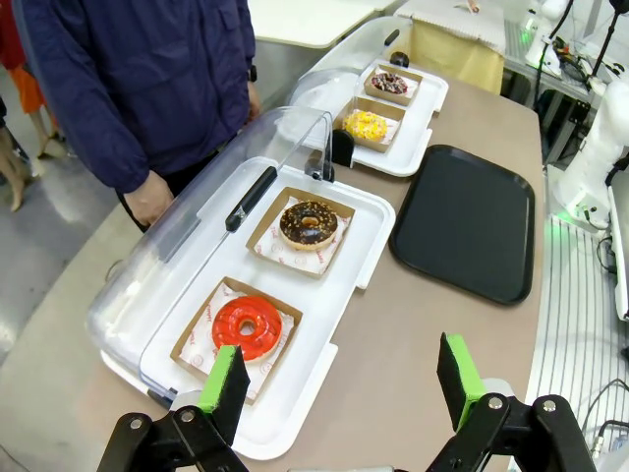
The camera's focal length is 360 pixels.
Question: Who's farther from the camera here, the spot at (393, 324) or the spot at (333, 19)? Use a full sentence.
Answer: In terms of distance to the camera, between the spot at (393, 324) and the spot at (333, 19) the larger belongs to the spot at (333, 19).

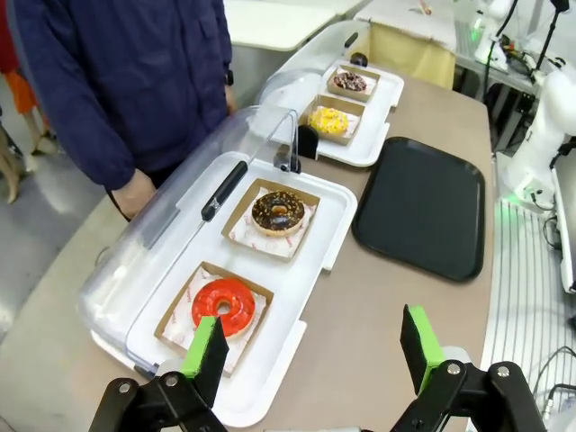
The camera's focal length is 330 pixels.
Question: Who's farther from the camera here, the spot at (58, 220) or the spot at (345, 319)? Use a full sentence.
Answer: In terms of distance to the camera, between the spot at (58, 220) and the spot at (345, 319) the larger belongs to the spot at (58, 220).

